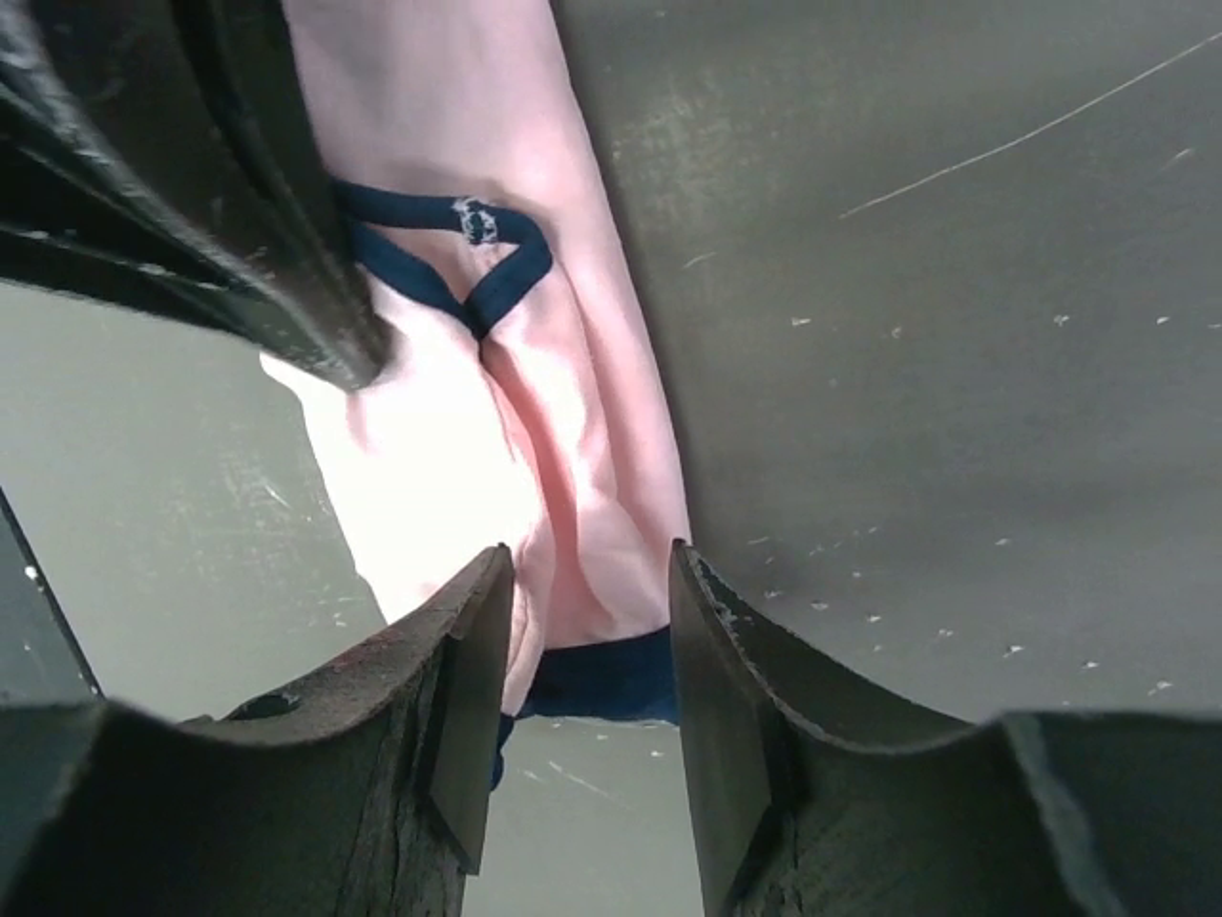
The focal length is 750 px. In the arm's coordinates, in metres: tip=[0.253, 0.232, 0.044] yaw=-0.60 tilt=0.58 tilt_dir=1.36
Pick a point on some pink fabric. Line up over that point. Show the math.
Pink fabric: pixel (531, 444)
Spot straight below the gripper: (601, 550)
Gap right in the image ≈ -0.016 m
Gap up in the image ≈ 0.020 m
Image right, in the arm's axes = (cos(yaw), sin(yaw)) = (cos(-0.60), sin(-0.60)) = (0.825, -0.565)
Image up, in the arm's axes = (-sin(yaw), cos(yaw)) = (0.565, 0.825)
Move = gap right * image right + gap up * image up = -0.016 * (0.825, -0.565) + 0.020 * (0.565, 0.825) = (-0.002, 0.026) m
Target = tip + move = (0.253, 0.232) + (-0.002, 0.026) = (0.251, 0.258) m
Distance to move = sqrt((-0.002)^2 + 0.026^2) = 0.026 m
Already lined up (within 0.02 m)? 0.026 >= 0.02, so no
